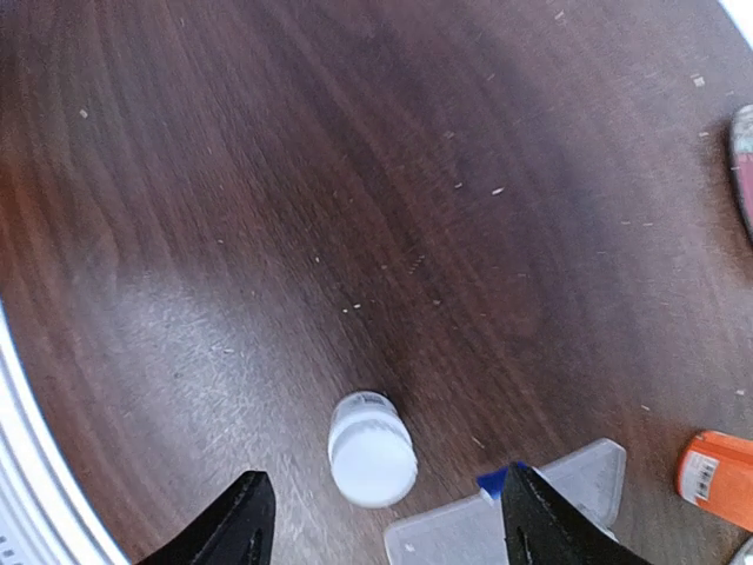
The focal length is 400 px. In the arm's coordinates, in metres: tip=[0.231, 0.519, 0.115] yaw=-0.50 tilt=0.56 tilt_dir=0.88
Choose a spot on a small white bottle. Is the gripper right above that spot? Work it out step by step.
Small white bottle: at (372, 456)
Where the gripper would land: (377, 455)
Gap right in the picture ≈ -0.001 m
Gap up in the picture ≈ 0.000 m
Picture right, in the arm's axes = (cos(yaw), sin(yaw)) = (cos(-0.50), sin(-0.50)) = (0.878, -0.479)
Picture up, in the arm's axes = (-sin(yaw), cos(yaw)) = (0.479, 0.878)
Move = gap right × picture right + gap up × picture up = -0.001 × (0.878, -0.479) + 0.000 × (0.479, 0.878) = (-0.001, 0.000) m
Goal = tip + move = (0.231, 0.519) + (-0.001, 0.000) = (0.230, 0.519) m
Length of the move = √((-0.001)² + 0.000²) = 0.001 m
Lined up (within 0.02 m)? 0.001 < 0.02, so yes
